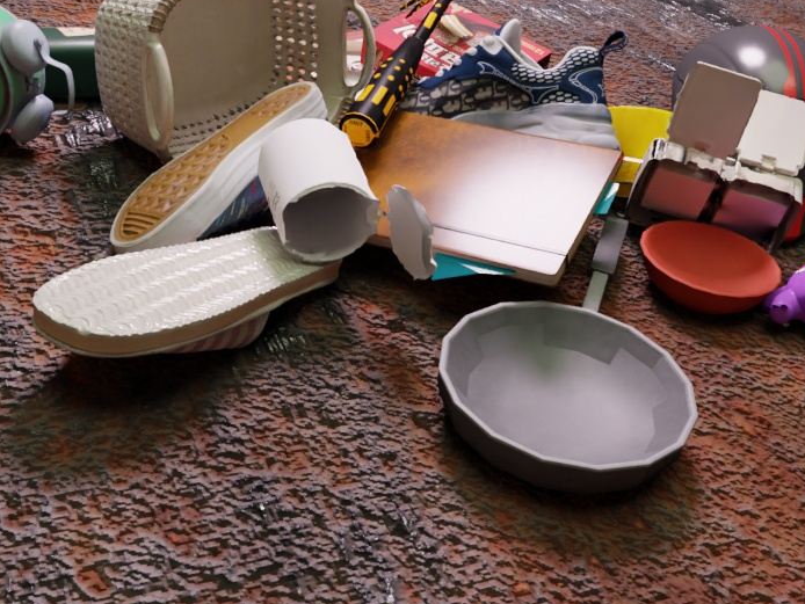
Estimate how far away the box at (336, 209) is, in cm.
80.0
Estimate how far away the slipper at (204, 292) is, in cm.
75.9
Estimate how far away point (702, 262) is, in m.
0.90
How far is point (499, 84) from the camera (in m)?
0.95
